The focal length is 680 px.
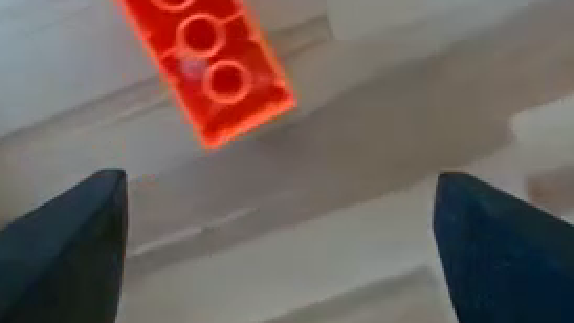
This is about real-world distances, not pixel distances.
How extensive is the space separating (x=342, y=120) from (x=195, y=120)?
0.055 m

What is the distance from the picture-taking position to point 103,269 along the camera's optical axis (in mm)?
90

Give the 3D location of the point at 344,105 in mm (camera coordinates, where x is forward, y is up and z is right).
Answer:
(231, 19, 19)

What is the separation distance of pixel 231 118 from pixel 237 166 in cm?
3.2

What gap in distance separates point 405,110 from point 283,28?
0.050 metres

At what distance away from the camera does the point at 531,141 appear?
0.243 meters

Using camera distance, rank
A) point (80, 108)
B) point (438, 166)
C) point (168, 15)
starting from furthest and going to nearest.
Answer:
1. point (438, 166)
2. point (80, 108)
3. point (168, 15)

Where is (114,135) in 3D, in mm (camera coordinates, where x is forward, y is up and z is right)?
(225, 9, -59)

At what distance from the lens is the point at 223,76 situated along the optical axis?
7.93 inches

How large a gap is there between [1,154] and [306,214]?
0.107 metres

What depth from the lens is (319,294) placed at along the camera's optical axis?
0.255m

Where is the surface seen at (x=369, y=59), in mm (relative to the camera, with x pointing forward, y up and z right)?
(226, 34, 27)

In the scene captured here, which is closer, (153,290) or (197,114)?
(197,114)

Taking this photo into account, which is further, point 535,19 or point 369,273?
point 369,273

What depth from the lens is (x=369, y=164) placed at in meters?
0.239

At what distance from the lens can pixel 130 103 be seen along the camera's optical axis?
0.729 ft

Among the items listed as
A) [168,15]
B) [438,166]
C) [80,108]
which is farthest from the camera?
[438,166]

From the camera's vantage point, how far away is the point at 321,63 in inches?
8.83

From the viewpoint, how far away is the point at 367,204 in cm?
24.4

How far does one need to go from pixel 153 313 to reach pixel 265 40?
108 millimetres

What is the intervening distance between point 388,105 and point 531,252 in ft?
0.499

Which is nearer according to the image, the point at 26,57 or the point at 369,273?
the point at 26,57

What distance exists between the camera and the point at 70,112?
0.221 meters
